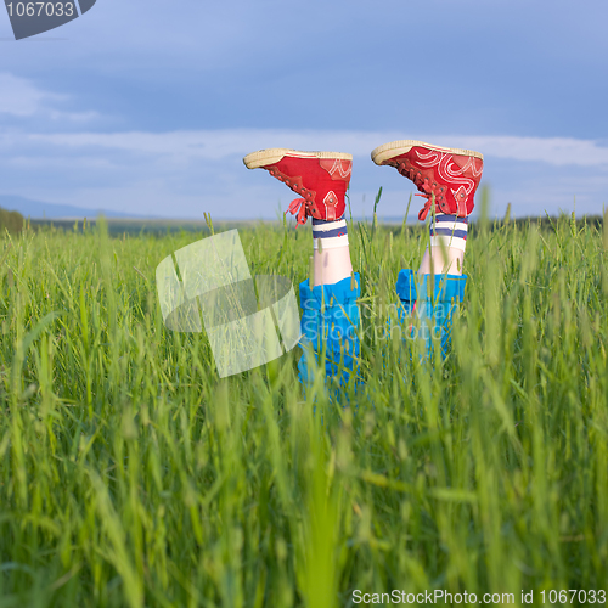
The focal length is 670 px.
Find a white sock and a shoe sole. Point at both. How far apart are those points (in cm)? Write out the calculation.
White sock: at (449, 231), depth ≈ 164.3 cm
Shoe sole: at (409, 145), depth ≈ 158.4 cm
Gap across the image ≈ 22.4 cm
Depth gap = 164.3 - 158.4 = 5.9 cm
Distance = √(gap across the image² + depth gap²) = √(22.4² + 5.9²) = 23.2 cm
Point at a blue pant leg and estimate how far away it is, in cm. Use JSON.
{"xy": [330, 326], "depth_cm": 155.8}
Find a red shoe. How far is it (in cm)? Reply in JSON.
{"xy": [435, 173], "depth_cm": 161.8}
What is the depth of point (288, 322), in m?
1.655
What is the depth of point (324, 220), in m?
1.607
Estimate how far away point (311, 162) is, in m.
1.571
